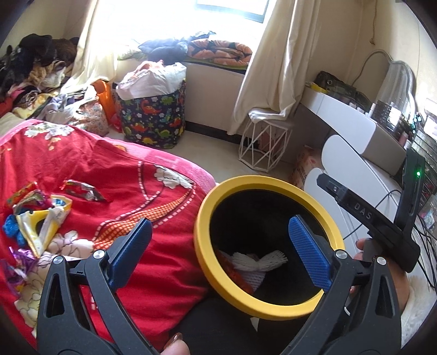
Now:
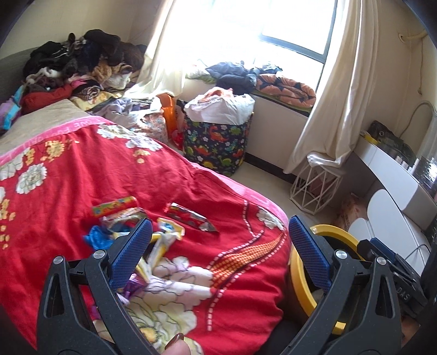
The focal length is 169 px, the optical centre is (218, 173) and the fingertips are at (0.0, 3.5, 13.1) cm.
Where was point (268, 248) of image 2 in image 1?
[163, 211]
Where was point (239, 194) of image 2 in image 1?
[135, 157]
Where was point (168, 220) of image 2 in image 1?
[59, 195]
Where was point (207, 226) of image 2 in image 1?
[92, 195]
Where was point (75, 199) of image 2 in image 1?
[1, 198]
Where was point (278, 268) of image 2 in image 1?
[179, 234]
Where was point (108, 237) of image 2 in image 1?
[16, 221]
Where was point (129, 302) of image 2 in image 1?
[28, 278]
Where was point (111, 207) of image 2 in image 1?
[18, 195]
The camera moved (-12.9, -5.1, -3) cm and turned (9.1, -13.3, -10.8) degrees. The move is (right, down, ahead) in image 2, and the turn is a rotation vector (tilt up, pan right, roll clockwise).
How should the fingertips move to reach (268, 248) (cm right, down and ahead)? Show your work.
In image 1: (163, 211)
Lens distortion: too large to triangulate
Depth by eye ~ 27.2 cm
Right of the camera ~ 9.1 cm
Down from the camera ~ 13.5 cm
Offset = (right, down, depth) - fingertips = (9.1, 13.5, 27.2) - (0.0, 3.5, 13.1) = (9.1, 10.0, 14.1) cm
Between the fingers? no
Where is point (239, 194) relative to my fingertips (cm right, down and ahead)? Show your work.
In image 1: (135, 157)
Lens distortion: too large to triangulate
Depth by eye ~ 35.6 cm
Right of the camera ~ 4.6 cm
Down from the camera ~ 4.5 cm
Offset = (right, down, depth) - fingertips = (4.6, 4.5, 35.6) - (0.0, 3.5, 13.1) = (4.6, 1.0, 22.5) cm
Between the fingers? no
